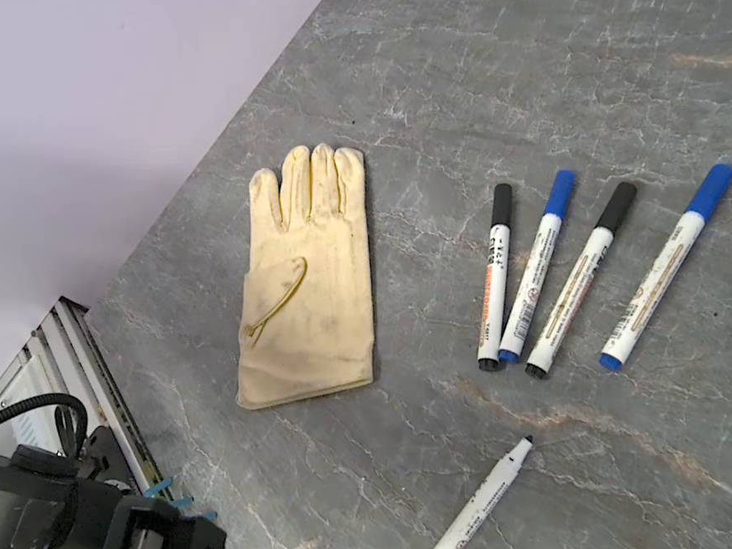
Trimming the picture from its left side, which would disappear sooner: the pen near column 616, row 351 or the cream fabric glove near column 306, row 337?
the cream fabric glove
If a level laser beam moves upward across the image from its bottom, which of the pen near column 616, row 351 or the black cap near column 621, row 198 does it cross first?
the pen
Imagine looking back at the camera from the far side of the scene. Would the cream fabric glove near column 306, row 337 be on your right or left compared to the pen near column 616, row 351?
right
If the black cap near column 621, row 198 were slid straight up to the top edge of the photo, would it still be in the right half?
yes
If the camera rolled a half turn around its lens axis, which side of the image would the black cap near column 621, row 198 be on, left or right?
left
